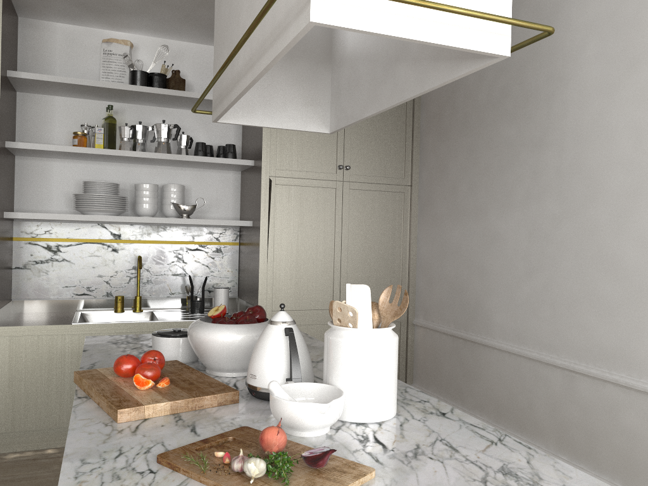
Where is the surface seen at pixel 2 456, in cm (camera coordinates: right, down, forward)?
(-160, 106, 280)

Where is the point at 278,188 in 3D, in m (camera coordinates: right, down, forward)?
(-0.27, -0.32, 3.33)

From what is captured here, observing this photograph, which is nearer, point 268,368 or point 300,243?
point 268,368

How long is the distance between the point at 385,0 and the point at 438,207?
100.0 inches

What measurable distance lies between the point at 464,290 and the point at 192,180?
184 centimetres

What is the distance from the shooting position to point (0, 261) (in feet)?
9.47

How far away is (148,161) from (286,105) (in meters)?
1.81

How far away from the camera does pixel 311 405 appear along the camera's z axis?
3.66 feet

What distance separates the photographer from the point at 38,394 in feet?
9.41

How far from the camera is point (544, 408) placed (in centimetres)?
257

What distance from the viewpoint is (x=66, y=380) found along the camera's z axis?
2.92 m

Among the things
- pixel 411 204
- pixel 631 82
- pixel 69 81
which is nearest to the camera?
pixel 631 82

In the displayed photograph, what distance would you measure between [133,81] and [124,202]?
0.72m

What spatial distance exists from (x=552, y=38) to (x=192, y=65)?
7.18 ft

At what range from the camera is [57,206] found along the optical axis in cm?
336

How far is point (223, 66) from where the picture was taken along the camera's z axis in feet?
4.26

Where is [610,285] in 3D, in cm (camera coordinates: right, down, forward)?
(115, 17, 225)

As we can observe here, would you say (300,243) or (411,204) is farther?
(411,204)

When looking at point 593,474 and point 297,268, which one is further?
point 297,268

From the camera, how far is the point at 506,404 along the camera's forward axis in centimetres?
281

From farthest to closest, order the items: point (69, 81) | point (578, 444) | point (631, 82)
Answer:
point (69, 81) → point (578, 444) → point (631, 82)

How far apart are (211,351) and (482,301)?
72.7 inches

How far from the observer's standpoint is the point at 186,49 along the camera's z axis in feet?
11.9
